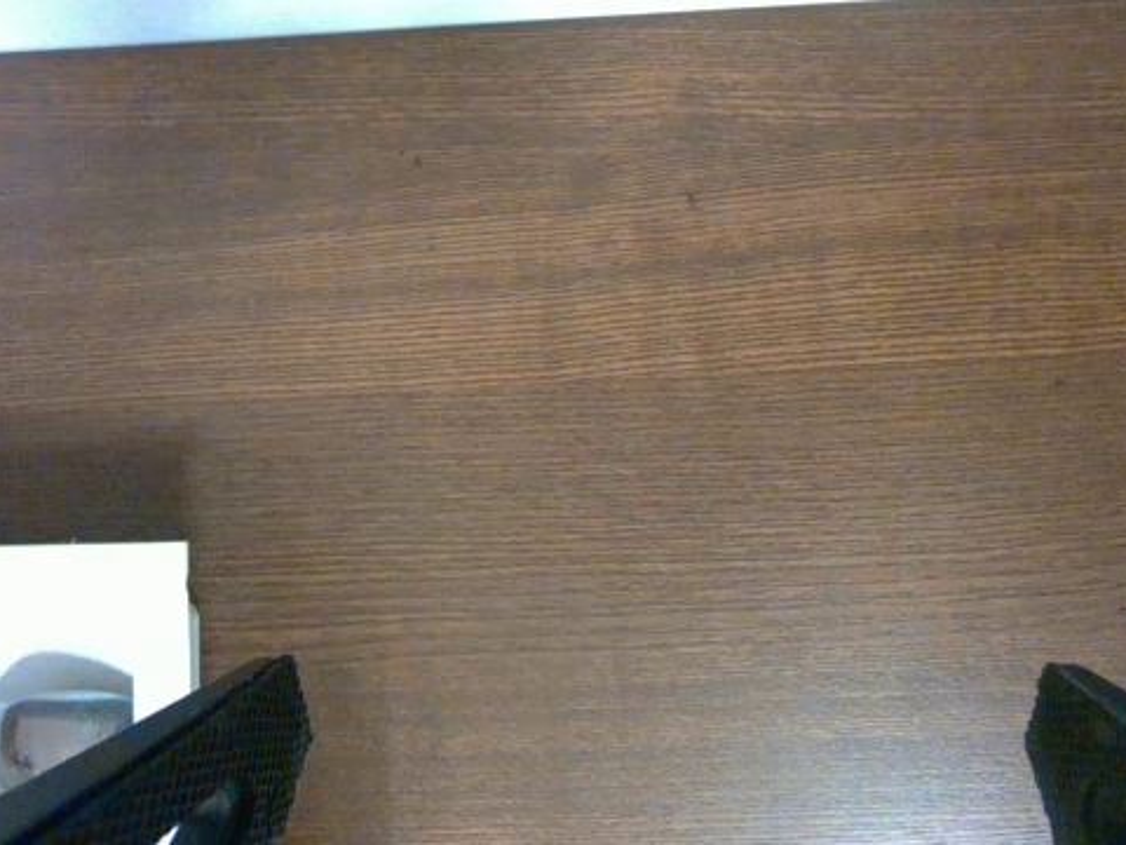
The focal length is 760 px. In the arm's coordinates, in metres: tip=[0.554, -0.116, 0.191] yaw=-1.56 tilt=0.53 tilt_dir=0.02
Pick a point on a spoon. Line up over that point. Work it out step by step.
Spoon: at (48, 726)
Going straight down, the gripper lands at: (663, 561)
Gap right in the picture ≈ -0.230 m
Gap up in the picture ≈ -0.062 m
Picture right, in the arm's axes = (cos(yaw), sin(yaw)) = (cos(-1.56), sin(-1.56)) = (0.011, -1.000)
Picture up, in the arm's axes = (-sin(yaw), cos(yaw)) = (1.000, 0.011)
Move = gap right × picture right + gap up × picture up = -0.230 × (0.011, -1.000) + (-0.062) × (1.000, 0.011) = (-0.065, 0.229) m
New position = tip + move = (0.554, -0.116) + (-0.065, 0.229) = (0.489, 0.113) m
Distance to move = √((-0.065)² + 0.229²) = 0.238 m
Lined up already (within 0.02 m)? 0.238 ≥ 0.02, so no
